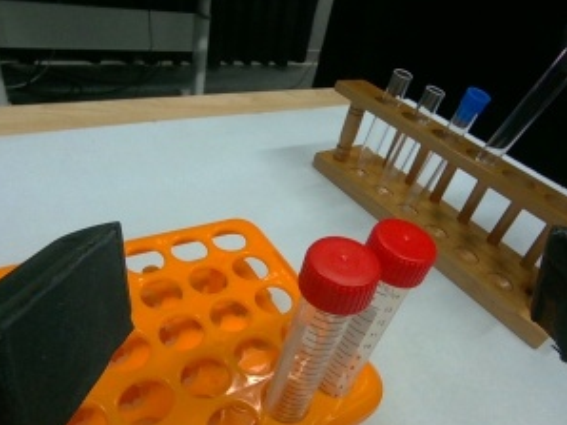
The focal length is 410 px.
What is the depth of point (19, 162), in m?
0.309
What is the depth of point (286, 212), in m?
0.334
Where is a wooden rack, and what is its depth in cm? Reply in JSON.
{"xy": [493, 273], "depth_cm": 30.5}
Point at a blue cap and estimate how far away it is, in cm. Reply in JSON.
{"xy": [476, 98], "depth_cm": 27.5}
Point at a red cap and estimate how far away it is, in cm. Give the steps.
Pixel: (339, 273)
Edge pixels: (303, 261), (374, 289)
Size in the image = sqrt((374 - 303)^2 + (289 - 261)^2) = 76 px
Physical size: about 2.0 cm
Distance = focal length * physical size / size in the image = 410 * 2.0 / 76 = 10.8 cm
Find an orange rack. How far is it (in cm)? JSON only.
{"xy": [172, 401], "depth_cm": 14.6}
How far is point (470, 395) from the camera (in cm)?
23.3
